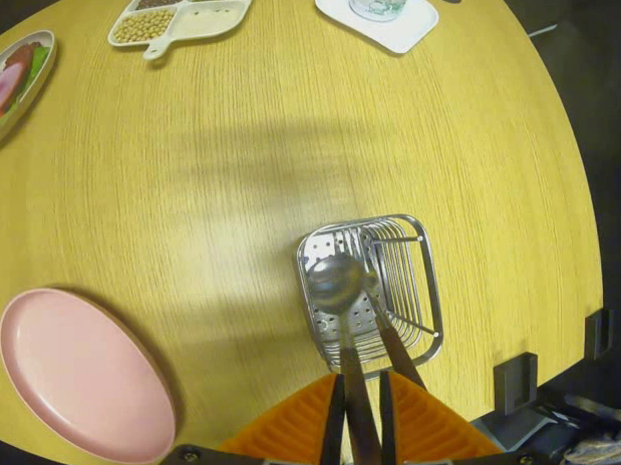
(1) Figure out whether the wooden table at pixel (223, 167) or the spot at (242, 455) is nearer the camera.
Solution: The spot at (242, 455), I think.
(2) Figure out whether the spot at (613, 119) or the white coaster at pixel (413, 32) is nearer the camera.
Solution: The white coaster at pixel (413, 32), I think.
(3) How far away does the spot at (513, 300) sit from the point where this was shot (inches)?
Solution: The depth is 11.8 inches.
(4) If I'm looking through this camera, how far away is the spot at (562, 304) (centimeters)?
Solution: The spot at (562, 304) sits about 31.3 centimeters away.
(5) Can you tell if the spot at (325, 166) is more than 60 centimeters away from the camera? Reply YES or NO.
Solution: NO
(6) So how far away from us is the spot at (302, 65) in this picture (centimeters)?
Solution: The spot at (302, 65) sits about 29.7 centimeters away.
